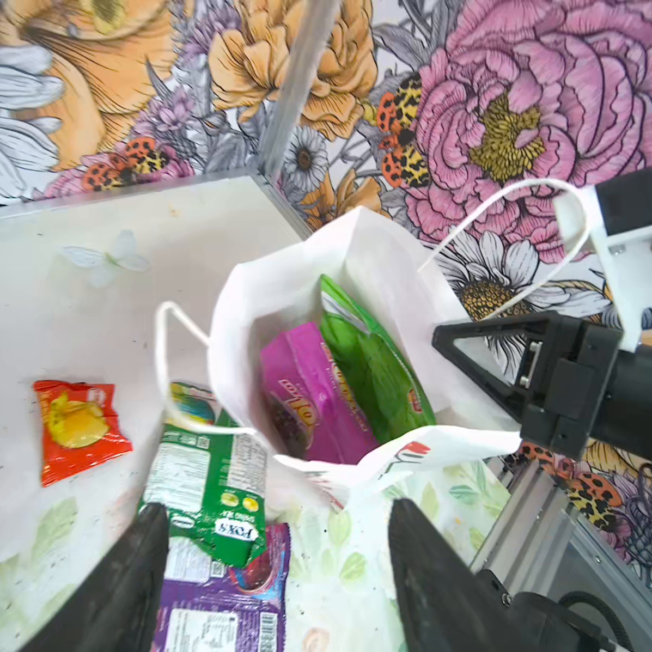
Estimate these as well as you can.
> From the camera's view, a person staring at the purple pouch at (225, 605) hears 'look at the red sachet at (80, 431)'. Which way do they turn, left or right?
Left
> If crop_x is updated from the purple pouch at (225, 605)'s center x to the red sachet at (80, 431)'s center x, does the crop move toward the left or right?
Left
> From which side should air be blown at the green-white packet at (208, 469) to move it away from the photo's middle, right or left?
Right
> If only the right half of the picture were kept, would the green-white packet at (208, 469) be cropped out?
Yes
